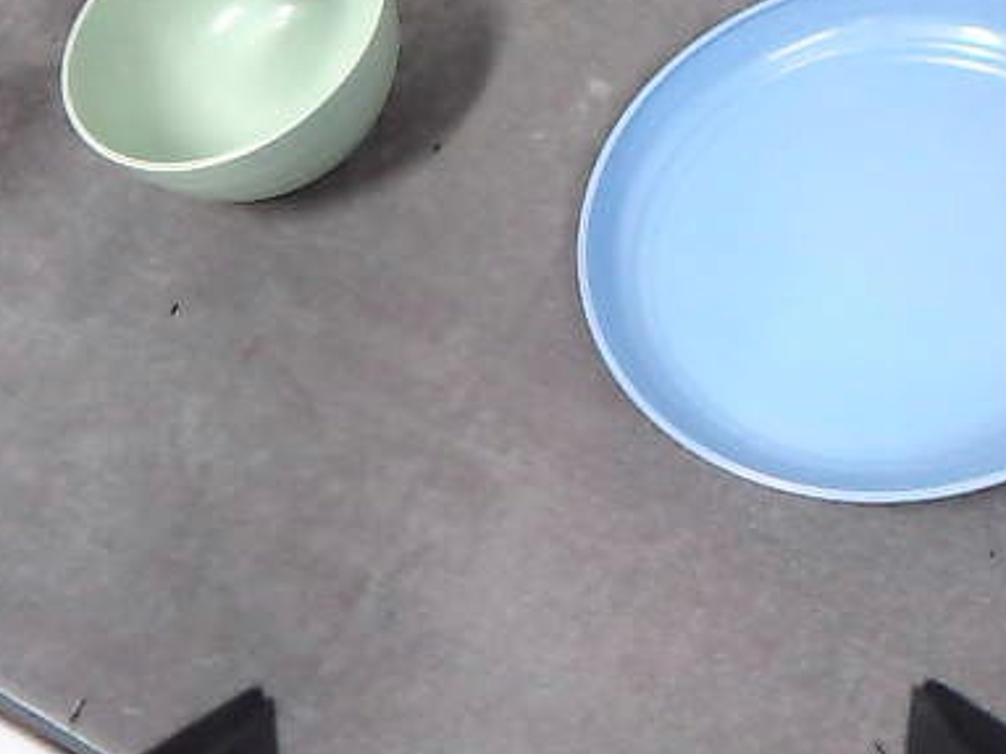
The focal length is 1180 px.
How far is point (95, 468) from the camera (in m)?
0.450
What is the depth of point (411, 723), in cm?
37.7
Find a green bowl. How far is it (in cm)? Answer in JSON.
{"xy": [229, 61], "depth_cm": 50.7}
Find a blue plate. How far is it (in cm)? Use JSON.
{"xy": [904, 219], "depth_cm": 40.1}
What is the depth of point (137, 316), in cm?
47.7
